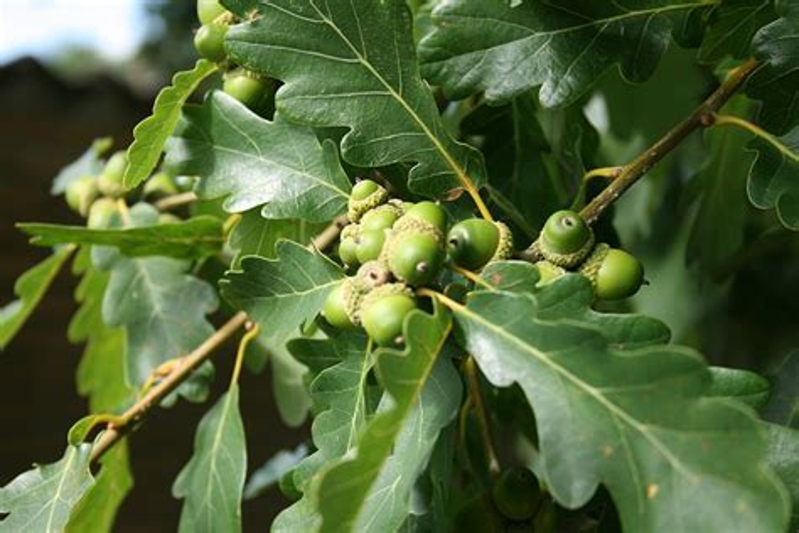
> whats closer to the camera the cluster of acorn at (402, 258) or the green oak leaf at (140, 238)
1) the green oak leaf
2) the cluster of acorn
2
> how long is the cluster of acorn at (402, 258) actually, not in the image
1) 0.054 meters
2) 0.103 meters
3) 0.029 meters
1
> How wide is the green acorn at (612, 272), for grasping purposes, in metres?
0.015 meters
